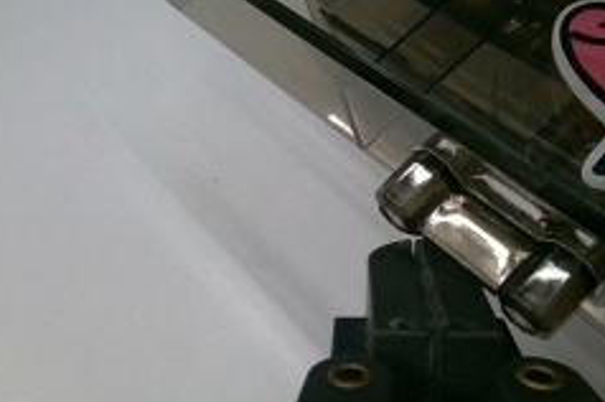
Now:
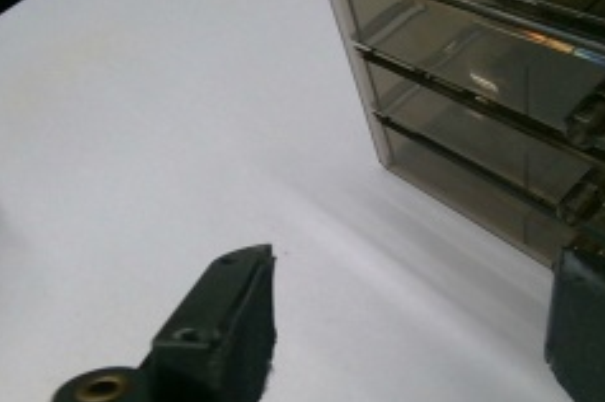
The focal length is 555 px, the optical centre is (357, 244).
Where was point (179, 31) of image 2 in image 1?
out of view
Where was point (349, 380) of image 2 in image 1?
[276, 334]
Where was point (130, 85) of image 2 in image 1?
out of view
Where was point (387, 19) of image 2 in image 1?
out of view
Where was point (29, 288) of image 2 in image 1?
out of view
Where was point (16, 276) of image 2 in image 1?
out of view
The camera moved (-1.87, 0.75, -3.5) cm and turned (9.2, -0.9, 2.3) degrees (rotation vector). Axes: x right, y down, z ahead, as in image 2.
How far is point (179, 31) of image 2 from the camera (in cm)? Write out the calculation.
Match in image 1: out of view, so can't triangulate
Depth ~ 38.4 cm
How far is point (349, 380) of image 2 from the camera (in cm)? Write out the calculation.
Match in image 1: (276, 334)
Lens distortion: small
Corrected for the turn = (276, 334) rotated by (-9.2, 0.9, -2.3) degrees = (287, 432)
Disparity in x = 287 - 349 = -62 px
Pixels from centre = 287 - 357 = -70 px
Depth = (focal length * move right - pixels from centre * move ahead) / disparity = (555 * (-1.87) - (-70) * (-3.5)) / (-62) = (-1037.85 - 245) / (-62) = -1282.85 / (-62) = 20.7 cm
